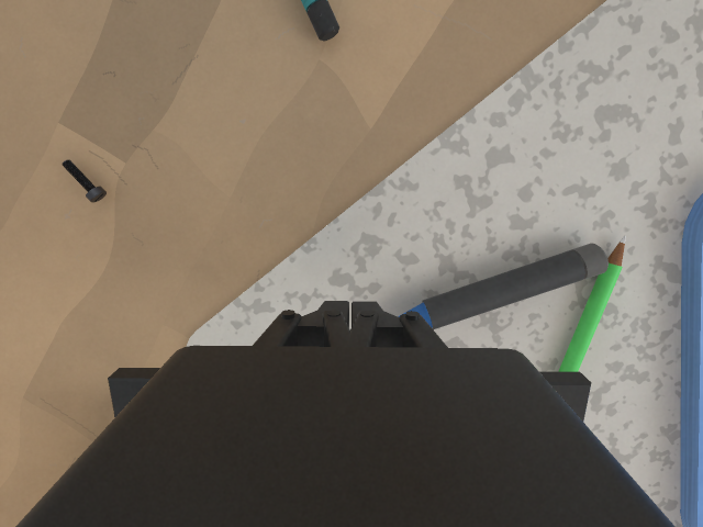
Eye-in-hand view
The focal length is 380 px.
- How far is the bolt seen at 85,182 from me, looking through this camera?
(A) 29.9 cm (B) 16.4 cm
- B
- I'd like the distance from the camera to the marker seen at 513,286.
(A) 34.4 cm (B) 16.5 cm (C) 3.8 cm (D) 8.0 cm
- B
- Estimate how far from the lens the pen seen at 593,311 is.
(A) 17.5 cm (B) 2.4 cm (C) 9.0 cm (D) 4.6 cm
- A
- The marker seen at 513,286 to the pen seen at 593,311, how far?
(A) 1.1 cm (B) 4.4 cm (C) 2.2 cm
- B
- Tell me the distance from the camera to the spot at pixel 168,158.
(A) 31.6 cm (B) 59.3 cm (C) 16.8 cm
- C
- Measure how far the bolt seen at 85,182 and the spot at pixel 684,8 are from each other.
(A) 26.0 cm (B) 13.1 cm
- A
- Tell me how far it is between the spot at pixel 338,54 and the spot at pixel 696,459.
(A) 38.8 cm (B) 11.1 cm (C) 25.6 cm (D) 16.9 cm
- C
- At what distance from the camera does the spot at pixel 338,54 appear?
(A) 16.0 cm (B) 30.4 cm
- A
